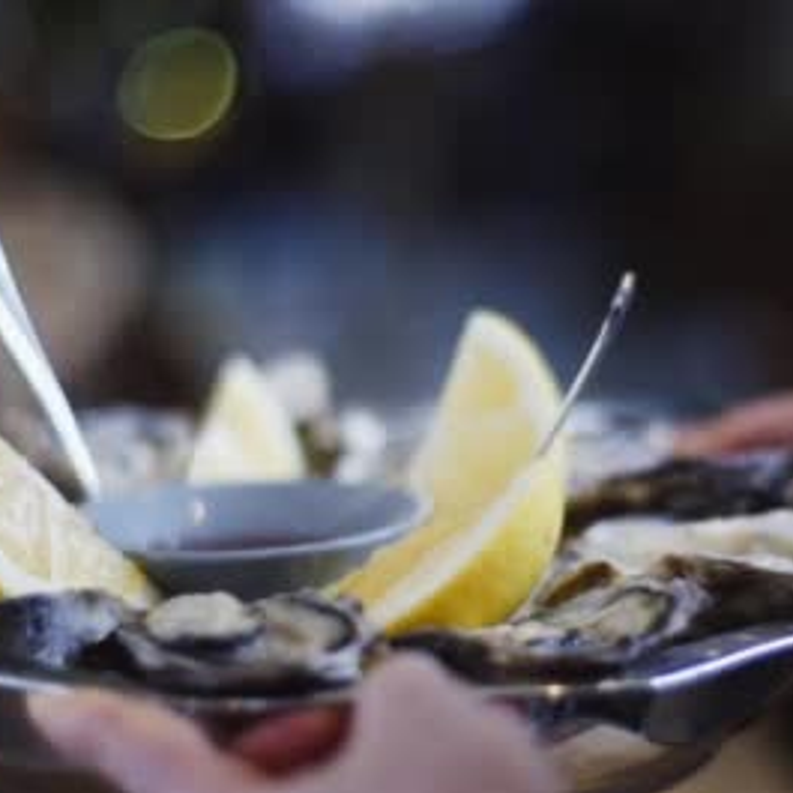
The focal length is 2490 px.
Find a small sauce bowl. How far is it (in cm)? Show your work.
Location: (255, 531)
Edges: (97, 531), (423, 519)
Size in the image = √((423 - 97)² + (531 - 519)²) = 326 px
Physical size ≈ 9.3 cm
Distance = focal length × physical size / size in the image = 2490 × 9.3 / 326 = 71.0 cm
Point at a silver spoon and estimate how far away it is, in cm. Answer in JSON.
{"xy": [22, 339], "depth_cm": 74.1}
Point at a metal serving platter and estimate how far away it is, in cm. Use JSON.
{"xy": [46, 788], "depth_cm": 59.4}
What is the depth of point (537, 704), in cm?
57.2
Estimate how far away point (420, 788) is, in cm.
52.3
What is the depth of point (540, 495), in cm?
64.9
